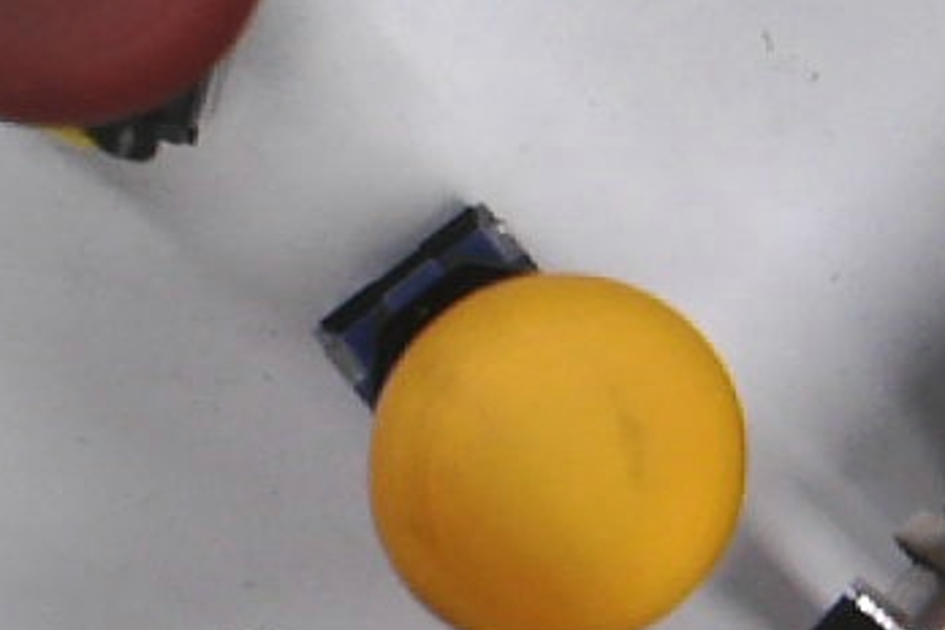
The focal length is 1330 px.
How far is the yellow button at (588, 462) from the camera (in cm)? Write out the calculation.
Actual size ~ 3.7 cm
Opposite edges: (373, 462), (745, 462)
Size in pixels = 745 - 373 = 372 px
Distance = focal length * actual size / size in pixels = 1330 * 3.7 / 372 = 13.2 cm
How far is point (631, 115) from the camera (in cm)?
20.0
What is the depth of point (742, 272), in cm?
20.9
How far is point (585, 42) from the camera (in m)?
0.196
